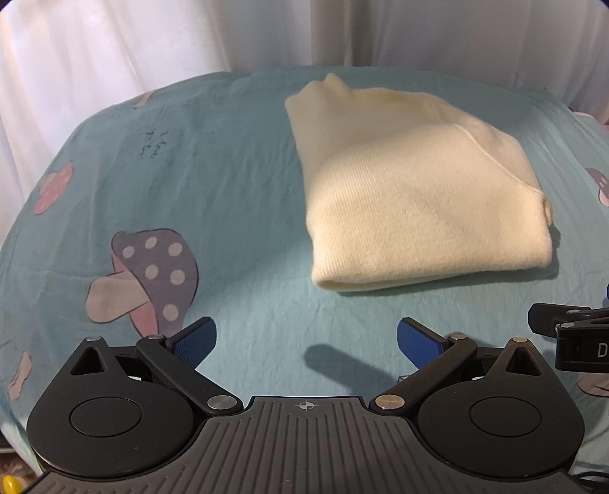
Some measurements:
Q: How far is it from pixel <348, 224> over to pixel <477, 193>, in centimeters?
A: 10.7 cm
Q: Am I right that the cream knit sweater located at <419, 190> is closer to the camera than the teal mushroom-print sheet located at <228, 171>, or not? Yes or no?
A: Yes
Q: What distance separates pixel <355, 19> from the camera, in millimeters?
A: 386 mm
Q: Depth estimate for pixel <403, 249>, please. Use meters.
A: 0.180 m
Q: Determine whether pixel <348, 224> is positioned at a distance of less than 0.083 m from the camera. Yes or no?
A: No
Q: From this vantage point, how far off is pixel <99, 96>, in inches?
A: 18.9 in
